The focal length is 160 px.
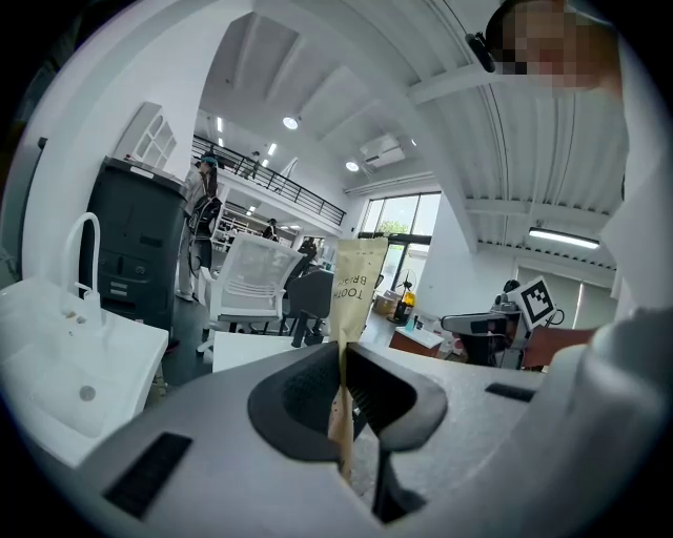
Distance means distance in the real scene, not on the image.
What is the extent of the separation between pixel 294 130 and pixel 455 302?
7479mm

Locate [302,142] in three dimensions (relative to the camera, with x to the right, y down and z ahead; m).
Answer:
(-1.407, -4.681, 5.020)

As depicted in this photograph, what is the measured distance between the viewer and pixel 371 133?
4260 millimetres

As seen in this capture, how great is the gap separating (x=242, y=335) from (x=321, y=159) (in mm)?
7003

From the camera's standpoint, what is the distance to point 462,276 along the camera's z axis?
347.0cm

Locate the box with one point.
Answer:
(358,283)

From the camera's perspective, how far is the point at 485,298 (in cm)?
294.5

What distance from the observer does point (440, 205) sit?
4.295 m

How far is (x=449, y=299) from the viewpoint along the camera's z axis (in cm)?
357.3

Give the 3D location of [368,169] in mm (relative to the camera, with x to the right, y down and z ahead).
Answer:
(1168, -3895, 5776)

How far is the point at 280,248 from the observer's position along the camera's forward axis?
87.5 cm

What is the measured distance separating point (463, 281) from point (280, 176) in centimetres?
684.0

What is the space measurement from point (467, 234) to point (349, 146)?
16.433 feet

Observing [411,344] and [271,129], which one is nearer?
[411,344]

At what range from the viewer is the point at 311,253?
1646mm

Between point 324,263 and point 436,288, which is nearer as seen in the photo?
point 436,288

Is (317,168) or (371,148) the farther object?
(317,168)

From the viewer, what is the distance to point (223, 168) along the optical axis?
13.280ft
